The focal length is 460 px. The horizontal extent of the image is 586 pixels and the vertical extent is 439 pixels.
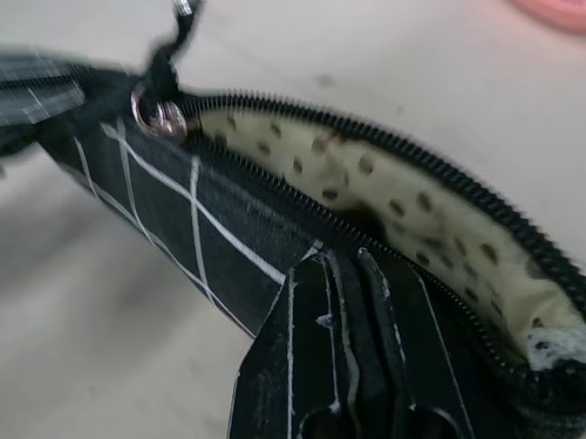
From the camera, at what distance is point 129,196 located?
0.503 feet

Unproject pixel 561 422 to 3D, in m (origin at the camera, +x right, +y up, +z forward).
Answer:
(0.037, -0.028, 0.063)

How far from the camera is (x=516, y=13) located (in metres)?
0.31

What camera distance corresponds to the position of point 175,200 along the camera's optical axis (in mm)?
130

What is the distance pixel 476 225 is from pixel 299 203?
3.7 centimetres

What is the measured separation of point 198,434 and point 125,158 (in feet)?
0.40

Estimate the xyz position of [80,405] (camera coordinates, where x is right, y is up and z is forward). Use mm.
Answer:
(-96, -84, 208)

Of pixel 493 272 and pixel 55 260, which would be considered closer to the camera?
pixel 493 272

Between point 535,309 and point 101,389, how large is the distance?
19.8cm

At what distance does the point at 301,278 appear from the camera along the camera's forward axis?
0.08 metres

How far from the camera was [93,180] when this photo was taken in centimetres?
17.2

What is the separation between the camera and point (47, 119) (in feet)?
0.46

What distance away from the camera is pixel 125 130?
135 mm

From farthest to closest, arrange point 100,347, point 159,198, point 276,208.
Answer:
point 100,347, point 159,198, point 276,208

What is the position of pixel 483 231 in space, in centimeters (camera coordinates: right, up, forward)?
(3.2, -0.2, 7.7)

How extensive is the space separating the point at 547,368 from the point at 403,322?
0.072 ft

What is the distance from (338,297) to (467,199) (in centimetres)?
2.9

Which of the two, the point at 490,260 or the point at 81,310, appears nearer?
the point at 490,260

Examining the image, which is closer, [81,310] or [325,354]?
[325,354]

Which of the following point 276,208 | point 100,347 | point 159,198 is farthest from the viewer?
point 100,347

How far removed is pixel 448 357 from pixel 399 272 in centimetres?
1.8

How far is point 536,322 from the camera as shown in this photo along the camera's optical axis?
0.232 ft

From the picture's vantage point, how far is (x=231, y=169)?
11.5 cm
